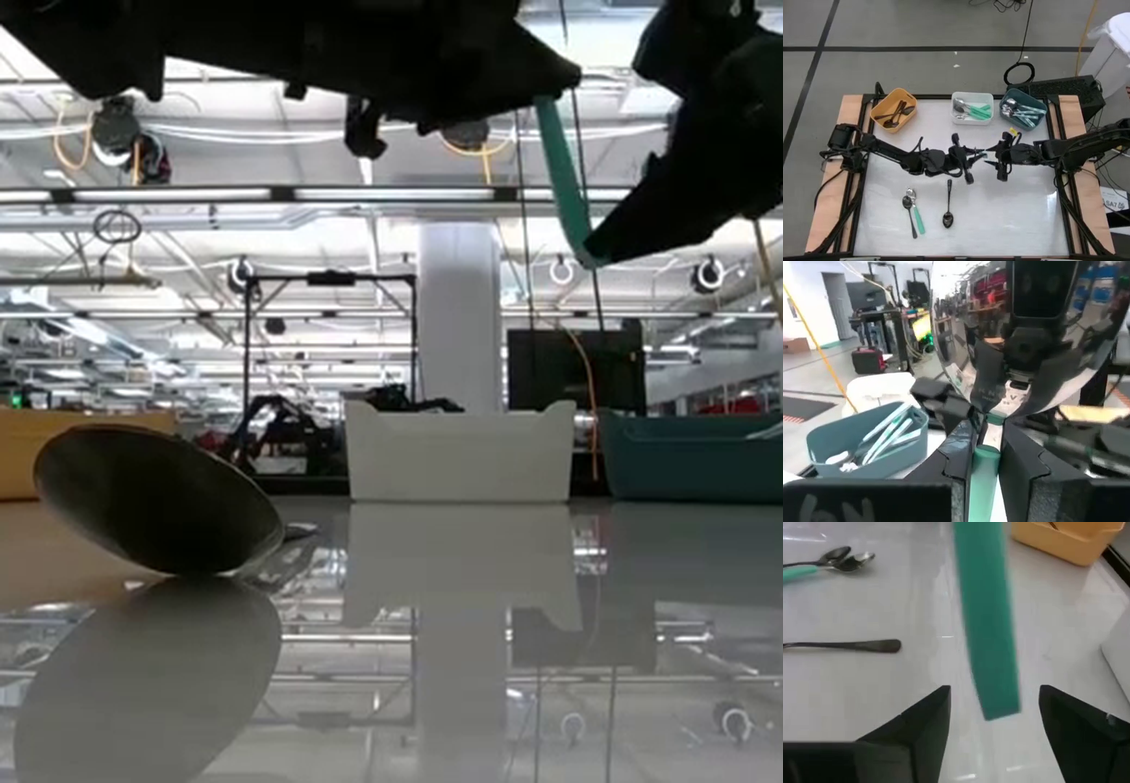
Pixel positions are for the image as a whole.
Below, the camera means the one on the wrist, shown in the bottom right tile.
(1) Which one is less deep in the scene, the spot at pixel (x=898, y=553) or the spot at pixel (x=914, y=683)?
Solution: the spot at pixel (x=914, y=683)
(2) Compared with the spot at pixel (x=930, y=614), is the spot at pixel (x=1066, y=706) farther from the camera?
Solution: no
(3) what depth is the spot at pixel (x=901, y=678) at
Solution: 26.4 centimeters
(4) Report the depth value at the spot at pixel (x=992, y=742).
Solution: 22.7 centimeters
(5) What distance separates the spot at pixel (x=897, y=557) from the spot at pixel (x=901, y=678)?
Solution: 23.9 centimeters
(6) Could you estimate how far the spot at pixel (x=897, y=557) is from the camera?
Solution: 40.4 centimeters
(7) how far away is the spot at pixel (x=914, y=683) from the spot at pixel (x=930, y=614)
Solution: 11.1 centimeters
